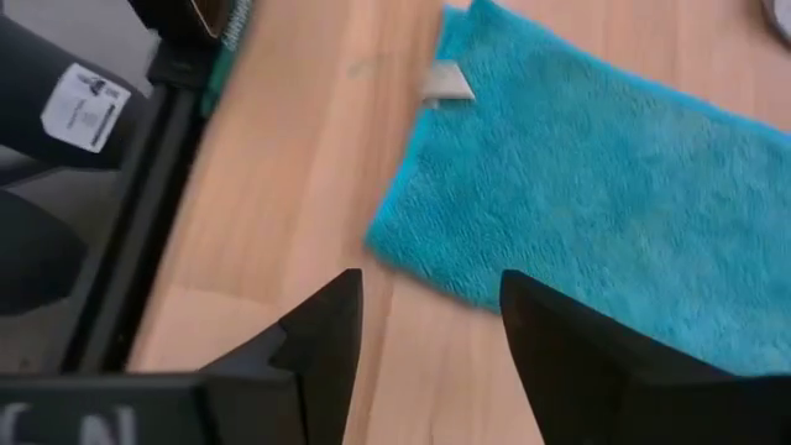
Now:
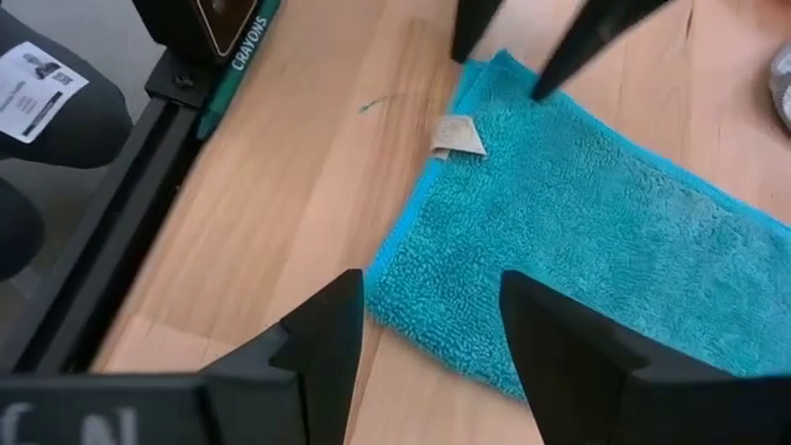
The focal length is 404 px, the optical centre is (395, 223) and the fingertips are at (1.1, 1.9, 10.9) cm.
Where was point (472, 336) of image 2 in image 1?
[480, 269]
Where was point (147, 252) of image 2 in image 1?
[170, 230]
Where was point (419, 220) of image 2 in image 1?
[418, 168]
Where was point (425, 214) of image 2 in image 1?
[423, 161]
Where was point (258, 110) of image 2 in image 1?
[254, 83]
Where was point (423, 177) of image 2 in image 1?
[417, 127]
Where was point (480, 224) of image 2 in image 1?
[477, 165]
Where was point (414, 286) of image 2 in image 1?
[419, 228]
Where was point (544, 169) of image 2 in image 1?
[534, 106]
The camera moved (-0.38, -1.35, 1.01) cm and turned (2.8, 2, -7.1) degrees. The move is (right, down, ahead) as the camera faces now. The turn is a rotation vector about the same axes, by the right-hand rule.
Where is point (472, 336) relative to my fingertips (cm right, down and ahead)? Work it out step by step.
In image 1: (480, 269)
Lens distortion: small
Corrected for the turn = (480, 269) rotated by (-2.8, -2, 7.1) degrees = (458, 298)
Disparity in y = 298 - 336 = -38 px
Pixels from centre = 298 - 223 = 75 px
Depth = (focal length * move down - pixels from centre * move ahead) / disparity = (404 * (-1.35) - 75 * 1.01) / (-38) = (-545.4 - 75.75) / (-38) = -621.15 / (-38) = 16.3 cm
Right of the camera = (x - centre x) * depth / focal length = (472 - 395) * 16.3 / 404 = 3.1 cm
Down from the camera = (y - centre y) * depth / focal length = (336 - 223) * 16.3 / 404 = 4.6 cm
Offset = (right, down, depth) - fingertips = (3.1, 4.6, 16.3) - (1.1, 1.9, 10.9) = (2.0, 2.7, 5.4) cm
Would the fingertips close on that exact spot? no
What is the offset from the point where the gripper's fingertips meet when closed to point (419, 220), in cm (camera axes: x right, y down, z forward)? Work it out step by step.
In image 1: (418, 168)
Lens distortion: small
Corrected for the turn = (418, 168) rotated by (-2.8, -2, 7.1) degrees = (409, 190)
Disparity in y = 190 - 220 = -30 px
Pixels from centre = 190 - 223 = -33 px
Depth = (focal length * move down - pixels from centre * move ahead) / disparity = (404 * (-1.35) - (-33) * 1.01) / (-30) = (-545.4 - (-33.33)) / (-30) = -512.07 / (-30) = 17.1 cm
Right of the camera = (x - centre x) * depth / focal length = (419 - 395) * 17.1 / 404 = 1.0 cm
Down from the camera = (y - centre y) * depth / focal length = (220 - 223) * 17.1 / 404 = -0.1 cm
Offset = (right, down, depth) - fingertips = (1.0, -0.1, 17.1) - (1.1, 1.9, 10.9) = (-0.1, -2.0, 6.2) cm
Would the fingertips close on that exact spot? no
